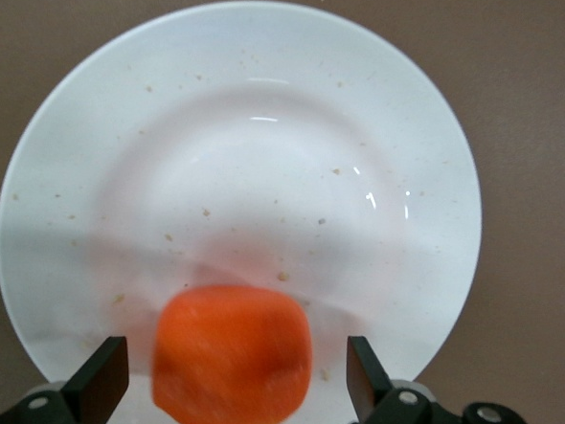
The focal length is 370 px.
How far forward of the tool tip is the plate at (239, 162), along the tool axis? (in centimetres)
Around 2.2 centimetres forward.

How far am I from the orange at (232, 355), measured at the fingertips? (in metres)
I'd put it at 0.017 metres.

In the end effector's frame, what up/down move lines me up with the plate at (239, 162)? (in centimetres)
Shift 8.1 centimetres up.

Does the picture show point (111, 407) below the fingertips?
Yes.

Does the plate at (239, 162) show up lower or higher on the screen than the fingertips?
In the picture, the plate at (239, 162) appears higher than the fingertips.

